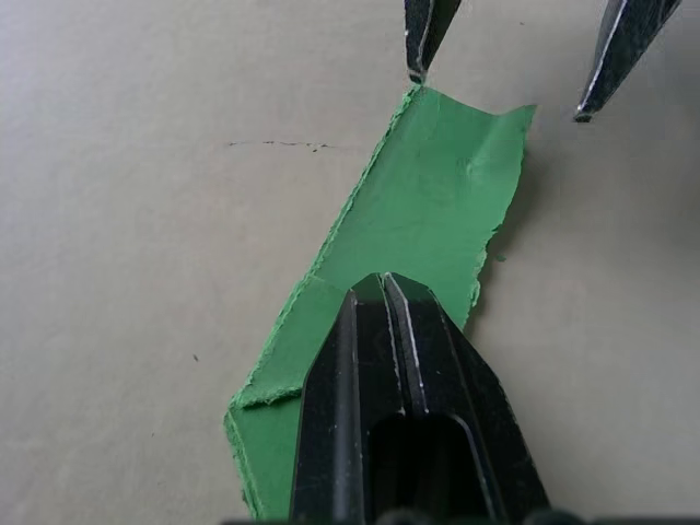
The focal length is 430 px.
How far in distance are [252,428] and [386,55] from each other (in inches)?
5.03

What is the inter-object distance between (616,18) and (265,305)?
0.098 m

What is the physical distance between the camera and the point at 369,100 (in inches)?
5.43

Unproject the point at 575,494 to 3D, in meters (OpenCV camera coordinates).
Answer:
(0.047, 0.048, 0.088)

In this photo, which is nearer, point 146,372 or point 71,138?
point 146,372

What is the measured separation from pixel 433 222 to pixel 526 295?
0.100 ft

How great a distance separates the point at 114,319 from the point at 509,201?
0.106 metres

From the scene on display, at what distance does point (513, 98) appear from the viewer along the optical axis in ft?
0.478

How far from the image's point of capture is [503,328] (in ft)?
0.346

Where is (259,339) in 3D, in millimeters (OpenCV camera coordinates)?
(-21, 18, 98)

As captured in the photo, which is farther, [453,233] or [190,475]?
[453,233]

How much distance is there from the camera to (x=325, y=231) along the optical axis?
0.374 feet

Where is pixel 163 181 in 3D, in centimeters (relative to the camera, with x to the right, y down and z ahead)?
(-5.2, -2.3, 12.0)

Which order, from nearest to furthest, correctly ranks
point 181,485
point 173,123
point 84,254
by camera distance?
point 181,485 → point 84,254 → point 173,123

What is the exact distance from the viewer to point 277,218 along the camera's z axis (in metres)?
0.115

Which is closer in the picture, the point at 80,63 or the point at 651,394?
the point at 651,394

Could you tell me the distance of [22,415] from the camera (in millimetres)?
89

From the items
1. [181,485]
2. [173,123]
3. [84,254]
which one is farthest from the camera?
[173,123]

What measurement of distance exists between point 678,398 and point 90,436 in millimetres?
129

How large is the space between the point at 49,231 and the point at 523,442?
4.65 inches

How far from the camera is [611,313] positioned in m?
0.108

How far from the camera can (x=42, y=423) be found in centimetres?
8.8

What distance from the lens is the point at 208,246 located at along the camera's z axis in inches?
4.33
